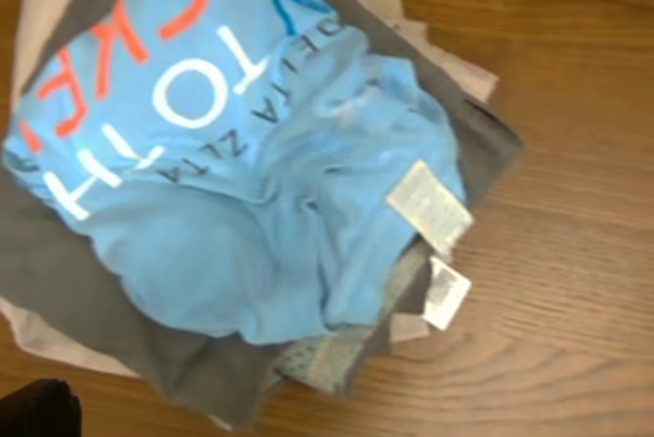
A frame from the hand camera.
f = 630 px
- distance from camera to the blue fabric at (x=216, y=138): 33.5 centimetres.
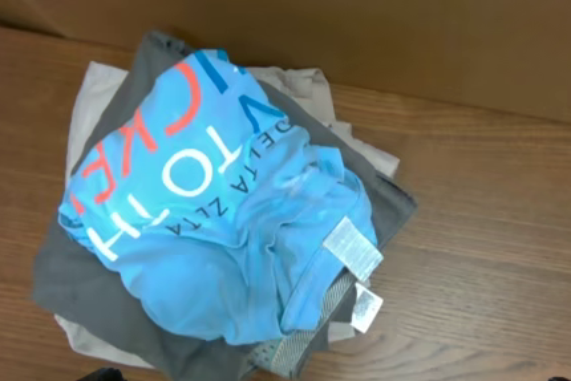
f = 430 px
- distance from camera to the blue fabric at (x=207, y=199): 33.3 centimetres.
